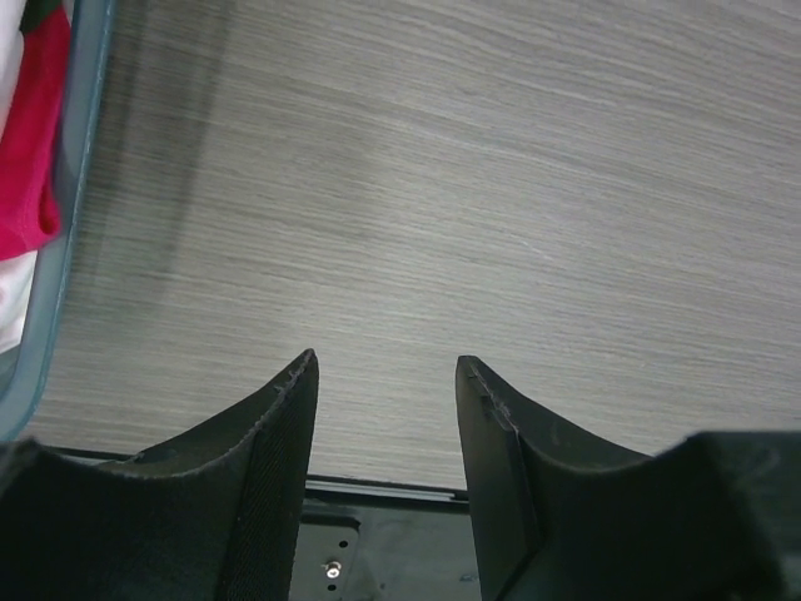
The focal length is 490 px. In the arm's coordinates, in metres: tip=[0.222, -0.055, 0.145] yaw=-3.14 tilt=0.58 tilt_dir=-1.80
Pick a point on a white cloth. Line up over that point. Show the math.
White cloth: pixel (15, 269)
Where the gripper would land: (356, 262)
Offset right in the image ~ -0.155 m
Offset up in the image ~ 0.009 m
Image right, in the arm's axes = (cos(yaw), sin(yaw)) = (cos(-3.14), sin(-3.14)) = (-1.000, -0.002)
Image up, in the arm's axes = (-sin(yaw), cos(yaw)) = (0.002, -1.000)
Move = offset right * image right + offset up * image up = -0.155 * (-1.000, -0.002) + 0.009 * (0.002, -1.000) = (0.155, -0.009) m
New position = tip + move = (0.222, -0.055) + (0.155, -0.009) = (0.377, -0.064) m
Length of the move = sqrt(0.155**2 + (-0.009)**2) = 0.155 m
Lined up to begin with (within 0.02 m)? 0.155 >= 0.02, so no
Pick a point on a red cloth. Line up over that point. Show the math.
Red cloth: pixel (29, 209)
Where the gripper would land: (356, 262)
Offset right in the image ~ -0.116 m
Offset up in the image ~ 0.042 m
Image right, in the arm's axes = (cos(yaw), sin(yaw)) = (cos(-3.14), sin(-3.14)) = (-1.000, -0.002)
Image up, in the arm's axes = (-sin(yaw), cos(yaw)) = (0.002, -1.000)
Move = offset right * image right + offset up * image up = -0.116 * (-1.000, -0.002) + 0.042 * (0.002, -1.000) = (0.116, -0.042) m
New position = tip + move = (0.222, -0.055) + (0.116, -0.042) = (0.338, -0.097) m
Length of the move = sqrt(0.116**2 + (-0.042)**2) = 0.123 m
Lined up to begin with (within 0.02 m)? 0.123 >= 0.02, so no
